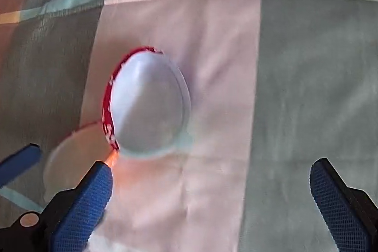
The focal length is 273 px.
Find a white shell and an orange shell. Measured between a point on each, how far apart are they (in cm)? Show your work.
White shell: pixel (148, 110), depth ≈ 16.7 cm
Orange shell: pixel (112, 158), depth ≈ 17.2 cm
Offset in the image plane ≈ 4.3 cm
Depth offset = 17.2 - 16.7 = 0.5 cm
Straight-line distance = √(offset in the image plane² + depth offset²) = √(4.3² + 0.5²) = 4.3 cm
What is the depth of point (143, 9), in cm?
20.0
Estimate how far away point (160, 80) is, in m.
0.173
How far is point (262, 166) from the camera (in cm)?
15.2
